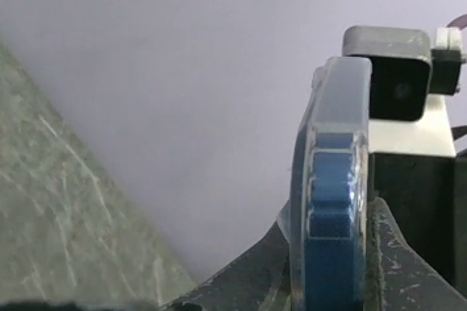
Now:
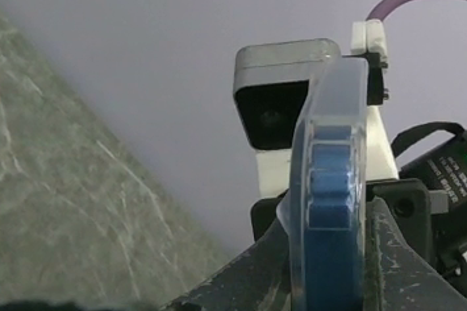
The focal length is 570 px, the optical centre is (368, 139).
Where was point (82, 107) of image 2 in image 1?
[26, 79]
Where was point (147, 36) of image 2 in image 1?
[104, 13]
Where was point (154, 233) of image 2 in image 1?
[94, 217]
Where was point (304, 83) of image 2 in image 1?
moved
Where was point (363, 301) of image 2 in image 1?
on the gripper
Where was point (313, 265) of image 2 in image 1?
on the gripper
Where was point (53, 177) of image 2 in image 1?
out of view
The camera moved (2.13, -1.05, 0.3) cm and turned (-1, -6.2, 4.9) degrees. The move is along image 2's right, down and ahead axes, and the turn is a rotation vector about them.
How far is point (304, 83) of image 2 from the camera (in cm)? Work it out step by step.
In image 1: it moved, so can't triangulate
Estimated depth ≈ 22.1 cm
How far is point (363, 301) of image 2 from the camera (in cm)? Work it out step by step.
In image 1: it moves with the camera, so can't triangulate
Estimated depth ≈ 8.3 cm
